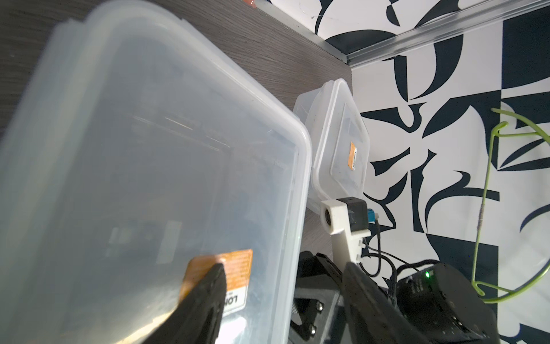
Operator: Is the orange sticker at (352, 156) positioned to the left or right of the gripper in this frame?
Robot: Right, judging by the image.
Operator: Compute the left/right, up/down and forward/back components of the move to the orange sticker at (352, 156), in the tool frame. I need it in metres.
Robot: Move the gripper 0.117 metres to the right, 0.041 metres down and 0.221 metres forward.
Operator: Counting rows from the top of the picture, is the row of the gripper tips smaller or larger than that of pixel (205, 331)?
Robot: The row number is smaller for the gripper tips.
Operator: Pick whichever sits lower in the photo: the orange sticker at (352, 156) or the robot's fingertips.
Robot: The robot's fingertips are lower in the photo.
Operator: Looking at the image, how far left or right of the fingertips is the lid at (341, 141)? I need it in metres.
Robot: Approximately 0.089 metres to the right.
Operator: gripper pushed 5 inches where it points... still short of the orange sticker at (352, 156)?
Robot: yes
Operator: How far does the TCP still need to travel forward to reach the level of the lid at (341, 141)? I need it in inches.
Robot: Looks like 7.9 inches.
